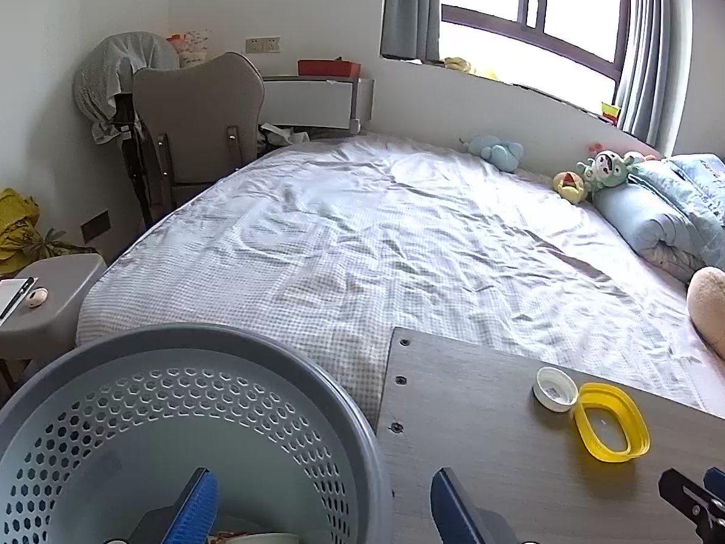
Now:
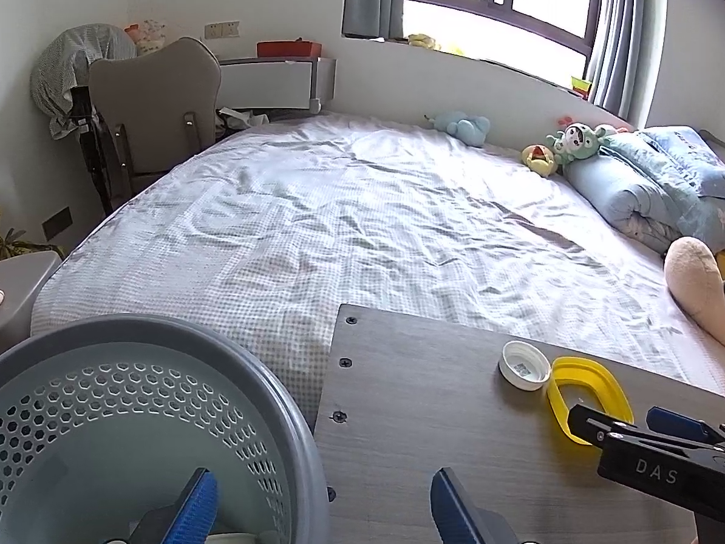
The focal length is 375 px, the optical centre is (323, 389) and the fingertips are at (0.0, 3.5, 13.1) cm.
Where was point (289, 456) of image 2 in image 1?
[360, 461]
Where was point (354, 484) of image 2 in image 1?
[408, 486]
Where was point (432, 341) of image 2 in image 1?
[475, 364]
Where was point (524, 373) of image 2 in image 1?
[554, 396]
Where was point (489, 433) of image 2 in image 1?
[523, 447]
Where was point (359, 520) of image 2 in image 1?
[413, 517]
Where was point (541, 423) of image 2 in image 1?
[569, 440]
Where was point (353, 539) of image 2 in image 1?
[408, 534]
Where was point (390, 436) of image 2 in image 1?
[439, 446]
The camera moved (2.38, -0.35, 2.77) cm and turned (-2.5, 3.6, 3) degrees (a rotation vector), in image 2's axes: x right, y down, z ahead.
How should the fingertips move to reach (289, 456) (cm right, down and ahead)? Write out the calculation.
In image 1: (360, 461)
Lens distortion: small
Without the rotation = (360, 461) rotated by (2.5, -3.6, -3) degrees = (339, 442)
Shift in x = 339 - 289 = 50 px
Pixels from centre = 339 - 323 = 16 px
Depth = (focal length * move right - pixels from centre * move ahead) / shift = (375 * 2.38 - 16 * 2.77) / 50 = (892.5 - 44.32) / 50 = 848.18 / 50 = 17.0 cm
Right of the camera = (x - centre x) * depth / focal length = (289 - 323) * 17.0 / 375 = -1.5 cm
Down from the camera = (y - centre y) * depth / focal length = (456 - 389) * 17.0 / 375 = 3.0 cm
Offset = (right, down, depth) - fingertips = (-1.5, 3.0, 17.0) - (0.0, 3.5, 13.1) = (-1.5, -0.5, 3.9) cm
Between the fingers? no
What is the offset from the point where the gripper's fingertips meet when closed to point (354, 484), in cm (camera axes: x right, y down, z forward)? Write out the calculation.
In image 1: (408, 486)
Lens distortion: too large to triangulate
Depth ~ 18.7 cm
Right of the camera ~ 1.6 cm
Down from the camera ~ 4.9 cm
Offset = (right, down, depth) - fingertips = (1.6, 4.9, 18.7) - (0.0, 3.5, 13.1) = (1.6, 1.4, 5.6) cm
Between the fingers? no
